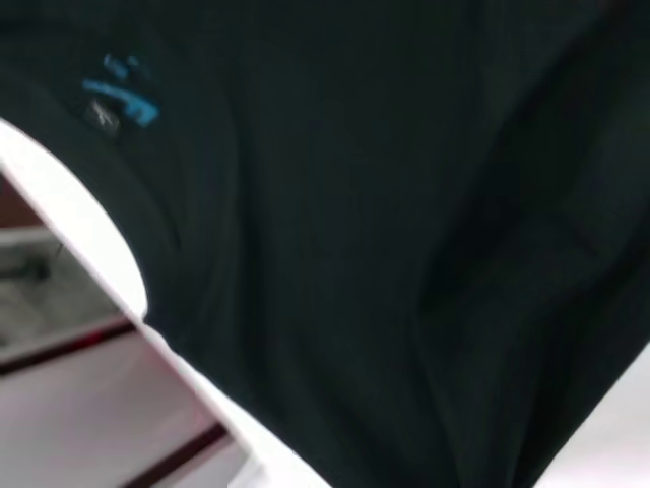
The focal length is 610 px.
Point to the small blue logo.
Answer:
[120,94]

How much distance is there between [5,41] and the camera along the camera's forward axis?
306 mm
